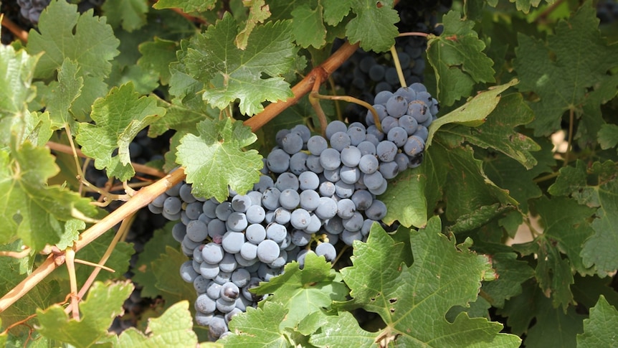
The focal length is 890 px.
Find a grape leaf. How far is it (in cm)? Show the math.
Position in the image: (421, 289)
Edge pixels: (354, 255), (519, 339)
Apparent span = sqrt((519 - 354)^2 + (339 - 255)^2) = 185 px
Actual span: about 11.4 cm
Depth = focal length * actual span / apparent span = 890 * 11.4 / 185 = 54.8 cm
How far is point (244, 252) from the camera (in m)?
0.543
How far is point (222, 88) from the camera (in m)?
0.541
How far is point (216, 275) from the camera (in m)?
0.555
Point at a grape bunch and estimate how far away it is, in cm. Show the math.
Position in the image: (295, 204)
Edge pixels: (183, 279), (436, 102)
Apparent span = sqrt((436 - 183)^2 + (279 - 102)^2) = 309 px
Actual span: about 19.3 cm
Depth = focal length * actual span / apparent span = 890 * 19.3 / 309 = 55.6 cm
